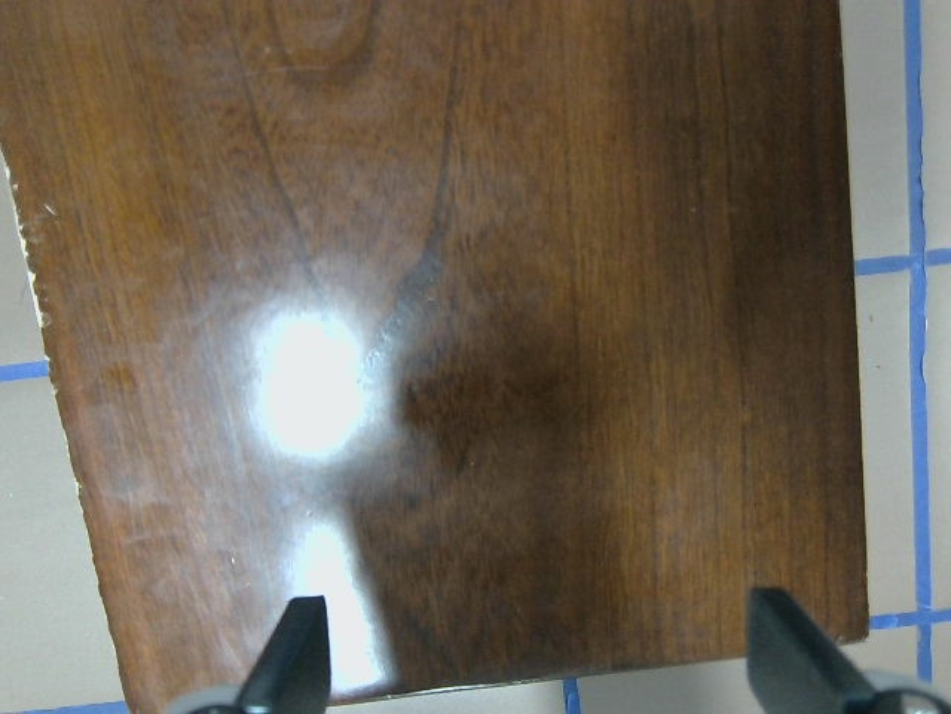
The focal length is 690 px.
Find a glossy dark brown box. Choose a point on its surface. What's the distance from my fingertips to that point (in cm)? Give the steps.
Where the fingertips would meet: at (532, 607), depth ≈ 16.0 cm
Glossy dark brown box: at (491, 298), depth ≈ 21.6 cm
Ahead = object depth - fingertip depth = 21.6 - 16.0 = 5.6 cm
Right of the fingertips ≈ -0.9 cm
Down from the fingertips ≈ -7.7 cm
Total distance = sqrt(ahead^2 + right^2 + down^2) = sqrt(5.6^2 + (-0.9)^2 + (-7.7)^2) = 9.6 cm
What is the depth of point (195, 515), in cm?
22.7
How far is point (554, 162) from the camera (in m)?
0.21
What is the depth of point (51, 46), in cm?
20.4
